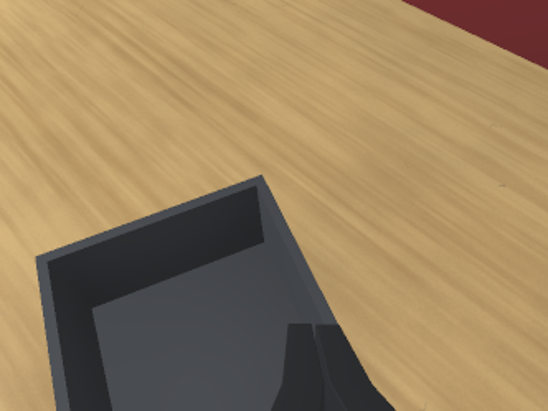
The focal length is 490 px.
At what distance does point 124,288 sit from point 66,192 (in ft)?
0.187

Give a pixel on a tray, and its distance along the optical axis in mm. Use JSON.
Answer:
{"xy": [172, 349], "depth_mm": 152}

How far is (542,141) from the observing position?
0.635 feet

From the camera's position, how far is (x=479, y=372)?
14.7cm

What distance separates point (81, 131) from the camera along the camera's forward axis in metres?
0.209

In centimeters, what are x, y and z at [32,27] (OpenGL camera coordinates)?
(-12.8, 9.4, -25.3)

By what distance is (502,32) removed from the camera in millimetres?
554

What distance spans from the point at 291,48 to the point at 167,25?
67mm

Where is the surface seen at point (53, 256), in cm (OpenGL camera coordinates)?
(-6.1, -1.4, -13.3)

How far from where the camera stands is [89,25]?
251 millimetres

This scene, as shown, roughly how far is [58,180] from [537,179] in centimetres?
18.5

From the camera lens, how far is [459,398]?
144 mm

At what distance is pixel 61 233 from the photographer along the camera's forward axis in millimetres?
181

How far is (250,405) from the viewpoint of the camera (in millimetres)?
142
